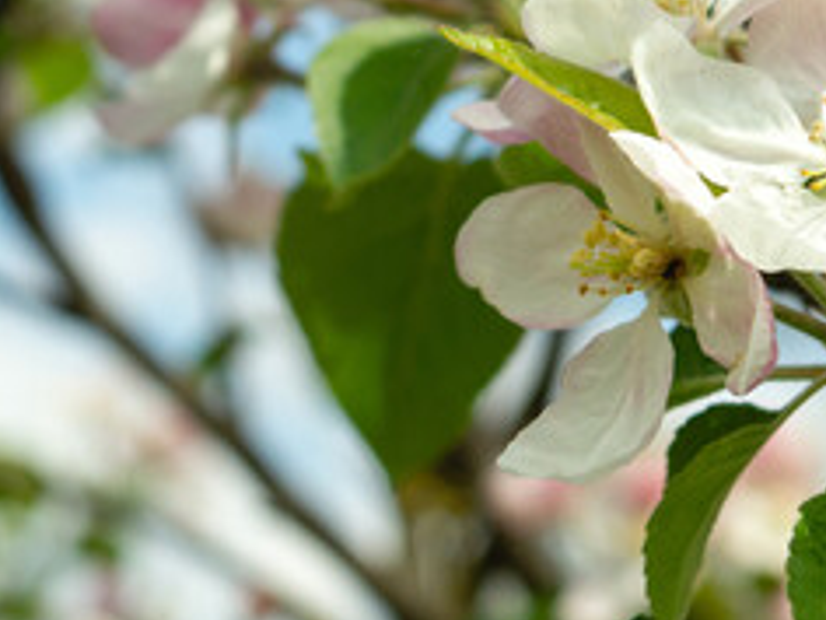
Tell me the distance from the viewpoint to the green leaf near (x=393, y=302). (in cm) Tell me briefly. Around 47.3 cm.
